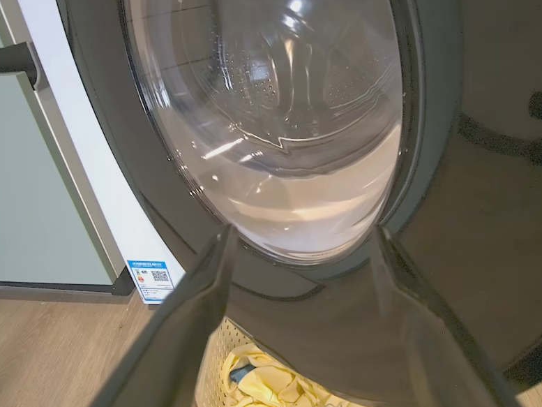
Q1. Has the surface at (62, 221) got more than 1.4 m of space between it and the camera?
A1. No.

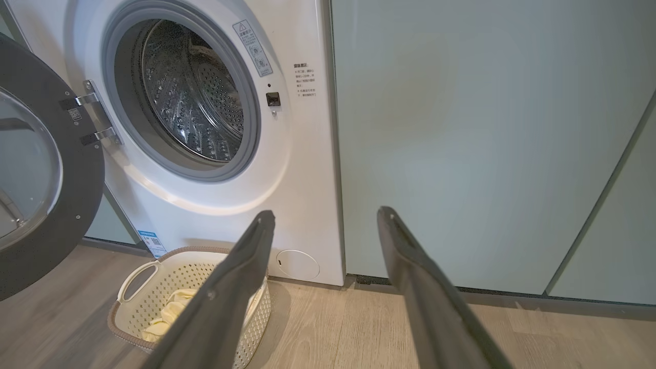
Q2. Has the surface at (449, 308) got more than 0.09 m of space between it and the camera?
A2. No.

